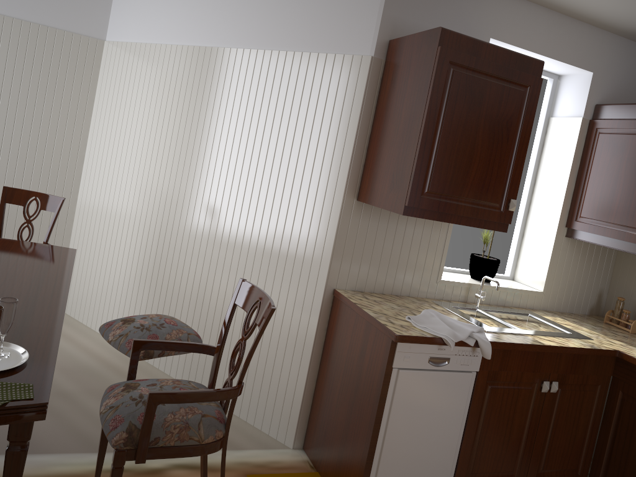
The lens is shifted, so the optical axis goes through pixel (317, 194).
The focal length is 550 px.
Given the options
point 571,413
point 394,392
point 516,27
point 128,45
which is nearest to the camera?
point 394,392

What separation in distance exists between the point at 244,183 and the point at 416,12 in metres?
1.25

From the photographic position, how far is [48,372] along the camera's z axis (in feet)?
4.50

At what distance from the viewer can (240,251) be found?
2.99 meters

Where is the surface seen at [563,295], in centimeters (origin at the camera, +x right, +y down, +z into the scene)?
(144, 59, 324)

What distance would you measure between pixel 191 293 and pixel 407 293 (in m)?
1.25

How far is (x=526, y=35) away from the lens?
9.53ft

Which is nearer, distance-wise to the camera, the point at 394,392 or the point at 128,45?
the point at 394,392

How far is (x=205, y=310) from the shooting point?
122 inches

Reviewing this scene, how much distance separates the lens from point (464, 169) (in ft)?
7.59

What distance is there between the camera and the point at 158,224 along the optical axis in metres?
3.40

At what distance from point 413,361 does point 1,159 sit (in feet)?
10.1

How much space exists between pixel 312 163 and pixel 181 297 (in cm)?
119

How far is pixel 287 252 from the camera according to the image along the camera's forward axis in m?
2.80

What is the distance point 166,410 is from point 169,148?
6.64 ft

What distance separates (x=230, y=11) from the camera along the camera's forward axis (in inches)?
125

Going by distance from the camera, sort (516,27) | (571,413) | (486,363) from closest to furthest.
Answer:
(486,363) → (571,413) → (516,27)

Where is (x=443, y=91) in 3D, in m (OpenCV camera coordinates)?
(0.51, -0.42, 2.24)

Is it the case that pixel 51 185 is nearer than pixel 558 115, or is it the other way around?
pixel 558 115

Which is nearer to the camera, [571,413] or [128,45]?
[571,413]

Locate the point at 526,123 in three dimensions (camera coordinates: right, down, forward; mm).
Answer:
(913, -310, 2406)

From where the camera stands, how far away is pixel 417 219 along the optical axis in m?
2.80

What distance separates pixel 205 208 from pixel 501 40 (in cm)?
186
